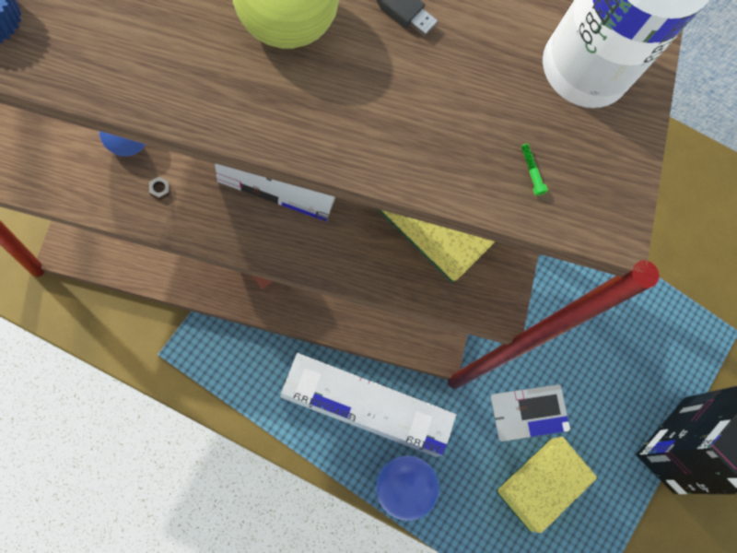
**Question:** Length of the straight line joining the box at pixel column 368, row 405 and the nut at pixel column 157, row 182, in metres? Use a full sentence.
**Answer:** The distance separating the box at pixel column 368, row 405 and the nut at pixel column 157, row 182 is roughly 0.341 meters.

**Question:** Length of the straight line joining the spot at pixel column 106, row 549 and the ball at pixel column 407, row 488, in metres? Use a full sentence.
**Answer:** The distance separating the spot at pixel column 106, row 549 and the ball at pixel column 407, row 488 is roughly 1.123 meters.

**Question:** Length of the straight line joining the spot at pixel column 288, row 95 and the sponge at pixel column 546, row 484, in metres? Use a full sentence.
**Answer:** The distance separating the spot at pixel column 288, row 95 and the sponge at pixel column 546, row 484 is roughly 0.579 meters.

